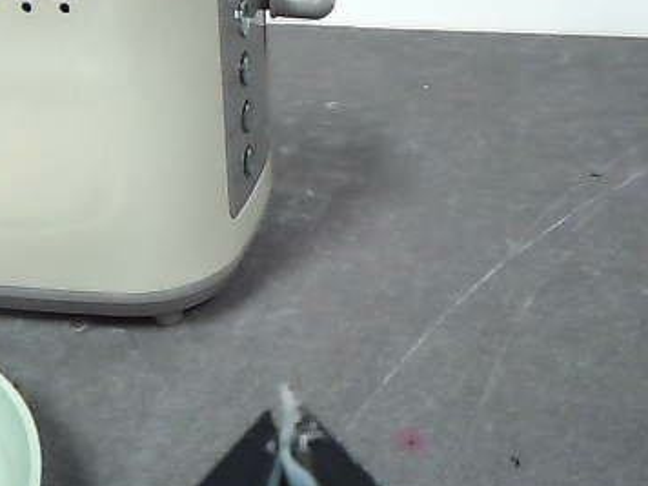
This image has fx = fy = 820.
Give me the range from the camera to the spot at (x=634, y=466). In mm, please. around 294 millimetres
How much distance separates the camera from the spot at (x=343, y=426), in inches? around 12.2 inches
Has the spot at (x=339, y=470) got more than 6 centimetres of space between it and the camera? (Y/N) Y
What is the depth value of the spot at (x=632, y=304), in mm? around 380 millimetres
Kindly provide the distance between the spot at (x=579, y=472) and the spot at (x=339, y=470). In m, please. around 0.212 metres
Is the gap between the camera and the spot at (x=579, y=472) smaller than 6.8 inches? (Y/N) N
